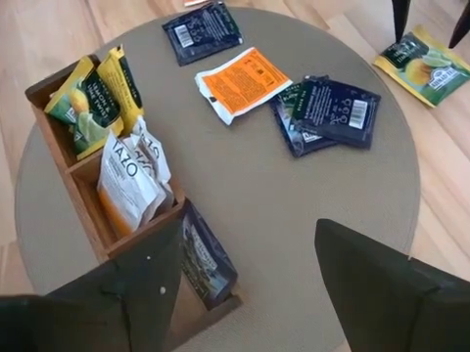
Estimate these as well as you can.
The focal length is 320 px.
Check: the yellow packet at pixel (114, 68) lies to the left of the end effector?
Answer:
yes
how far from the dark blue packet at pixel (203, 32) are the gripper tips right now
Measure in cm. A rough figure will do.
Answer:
about 30 centimeters
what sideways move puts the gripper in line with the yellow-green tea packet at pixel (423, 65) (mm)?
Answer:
right by 186 millimeters
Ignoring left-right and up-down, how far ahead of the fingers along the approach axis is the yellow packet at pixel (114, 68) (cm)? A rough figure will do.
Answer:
about 18 centimeters
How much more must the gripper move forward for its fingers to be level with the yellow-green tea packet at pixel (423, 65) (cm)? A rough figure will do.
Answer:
about 23 centimeters
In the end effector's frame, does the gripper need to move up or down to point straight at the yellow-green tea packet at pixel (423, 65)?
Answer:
up
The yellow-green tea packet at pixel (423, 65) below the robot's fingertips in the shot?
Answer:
no
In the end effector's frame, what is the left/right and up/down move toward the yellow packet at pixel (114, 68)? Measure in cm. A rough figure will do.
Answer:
left by 10 centimeters; up by 5 centimeters
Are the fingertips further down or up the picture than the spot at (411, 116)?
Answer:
down
